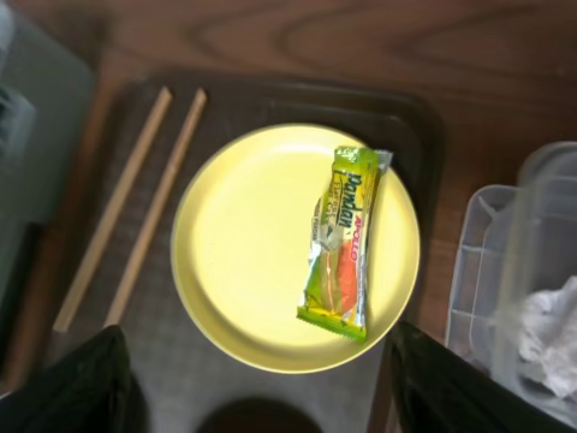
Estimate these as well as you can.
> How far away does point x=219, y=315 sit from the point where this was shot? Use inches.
Close to 11.9 inches.
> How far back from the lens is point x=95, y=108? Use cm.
37.9 centimetres.
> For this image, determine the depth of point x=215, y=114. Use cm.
34.5 centimetres.
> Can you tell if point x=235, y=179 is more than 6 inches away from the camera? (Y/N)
Y
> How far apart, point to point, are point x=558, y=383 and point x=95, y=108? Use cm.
They're about 42.6 centimetres apart.
